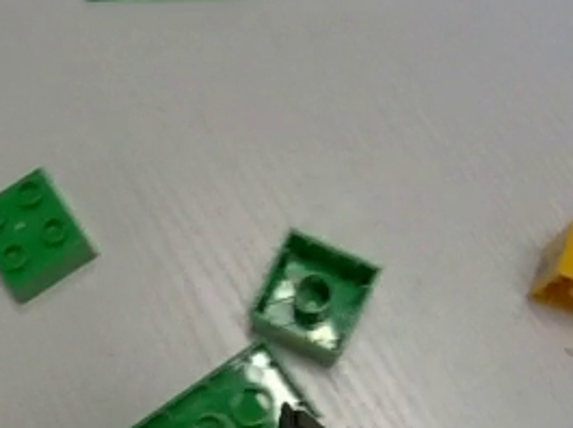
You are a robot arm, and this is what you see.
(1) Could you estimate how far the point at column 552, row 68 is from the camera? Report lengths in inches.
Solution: It's roughly 12.5 in from the lens.
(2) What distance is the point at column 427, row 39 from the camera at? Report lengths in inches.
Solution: The camera is 12.7 in from the point at column 427, row 39.
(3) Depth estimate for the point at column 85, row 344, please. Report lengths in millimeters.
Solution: Around 282 mm.
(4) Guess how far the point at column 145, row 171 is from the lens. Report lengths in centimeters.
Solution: 30.4 cm, roughly.
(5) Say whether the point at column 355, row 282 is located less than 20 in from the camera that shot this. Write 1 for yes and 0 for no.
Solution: 1
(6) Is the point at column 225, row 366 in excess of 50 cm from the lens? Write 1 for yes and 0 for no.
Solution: 0
